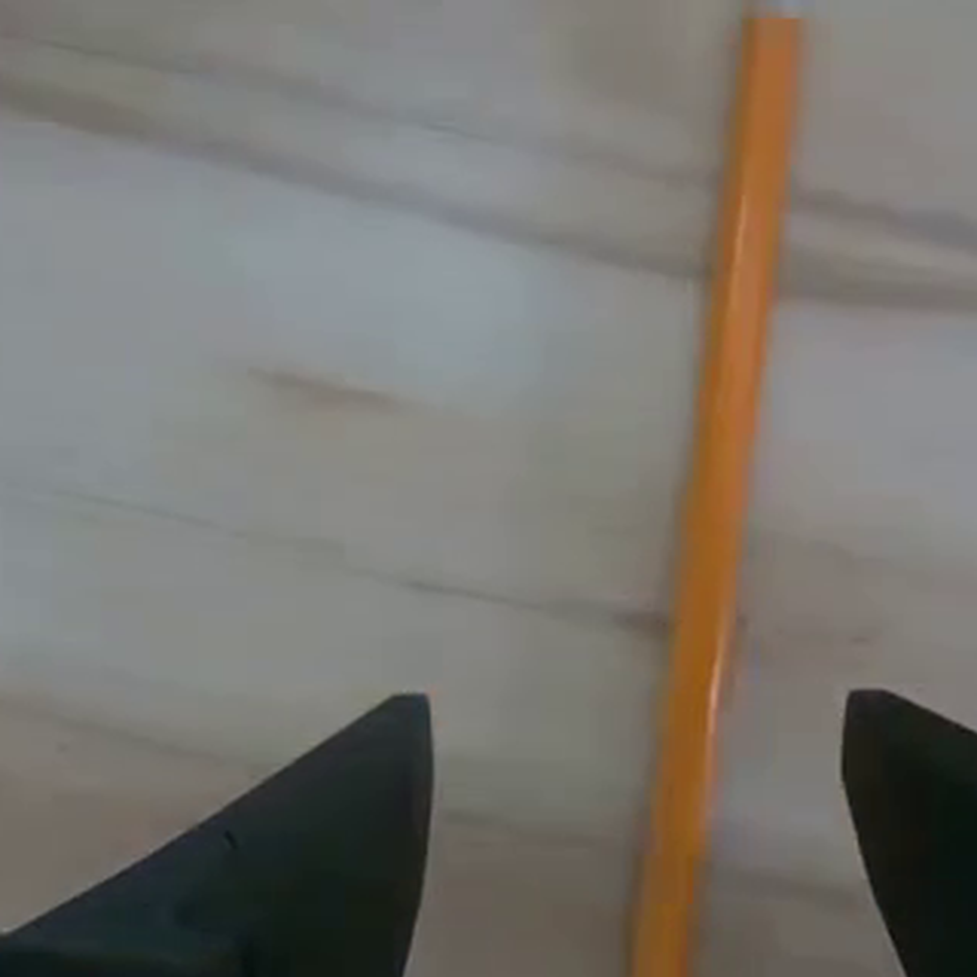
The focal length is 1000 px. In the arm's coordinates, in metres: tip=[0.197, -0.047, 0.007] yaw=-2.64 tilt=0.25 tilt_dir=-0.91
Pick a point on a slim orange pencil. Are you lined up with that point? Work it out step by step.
Slim orange pencil: at (715, 551)
Going straight down, the gripper lands at: (629, 675)
Error right in the image ~ 0.010 m
Error up in the image ~ 0.017 m
Image right, in the arm's axes = (cos(yaw), sin(yaw)) = (cos(-2.64), sin(-2.64)) = (-0.877, -0.481)
Image up, in the arm's axes = (-sin(yaw), cos(yaw)) = (0.481, -0.877)
Move = error right * image right + error up * image up = 0.010 * (-0.877, -0.481) + 0.017 * (0.481, -0.877) = (-0.001, -0.020) m
Goal = tip + move = (0.197, -0.047) + (-0.001, -0.020) = (0.196, -0.067) m
Distance to move = sqrt((-0.001)**2 + (-0.020)**2) = 0.02002 m
Lined up (within 0.02 m)? 0.02002 >= 0.02, so no
